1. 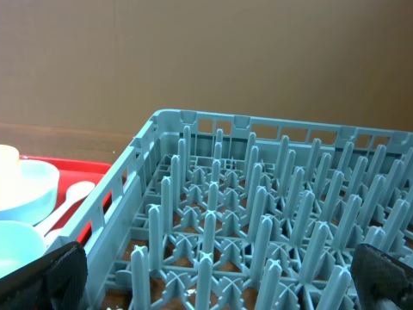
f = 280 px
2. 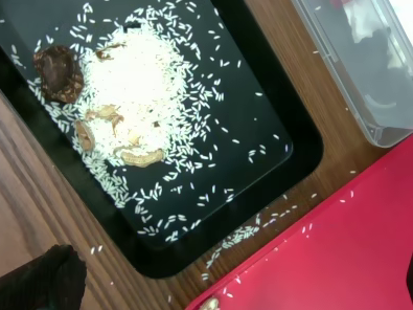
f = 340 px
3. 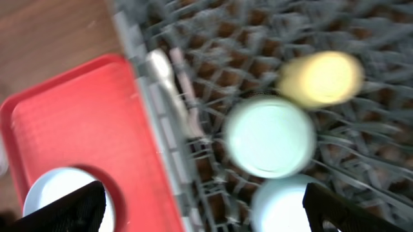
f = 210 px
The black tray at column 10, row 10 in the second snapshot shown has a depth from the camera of 27.5 centimetres.
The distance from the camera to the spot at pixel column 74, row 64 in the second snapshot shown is 28.5 centimetres.
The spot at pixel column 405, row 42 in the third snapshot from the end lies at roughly 51.8 centimetres from the camera.
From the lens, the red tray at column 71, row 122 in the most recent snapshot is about 40.0 centimetres away.
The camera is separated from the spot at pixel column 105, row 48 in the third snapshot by 39.4 centimetres.
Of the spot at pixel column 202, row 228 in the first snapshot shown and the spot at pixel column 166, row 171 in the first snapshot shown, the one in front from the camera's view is the spot at pixel column 202, row 228 in the first snapshot shown.
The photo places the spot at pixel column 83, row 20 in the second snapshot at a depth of 28.5 centimetres.
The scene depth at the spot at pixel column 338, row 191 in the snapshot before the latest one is 33.7 centimetres.
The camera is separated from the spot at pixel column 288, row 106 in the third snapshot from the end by 58.9 centimetres.
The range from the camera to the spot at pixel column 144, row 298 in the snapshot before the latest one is 31.1 centimetres.
